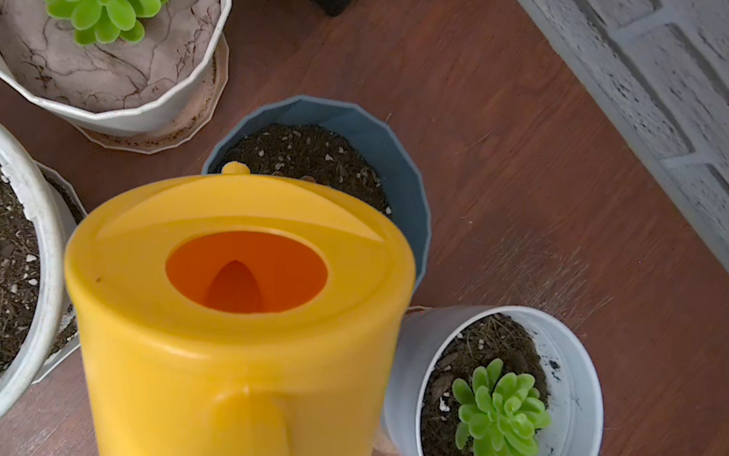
### Straight-line distance, the soil @ (299, 152) to the spot at (423, 101) (centimetres)?
About 17.5 cm apart.

### Is the soil @ (299, 152) less than 12 cm away from where the picture was taken?
No.

### Range to the spot at (467, 33) (centimetres)?
About 44.0 cm.

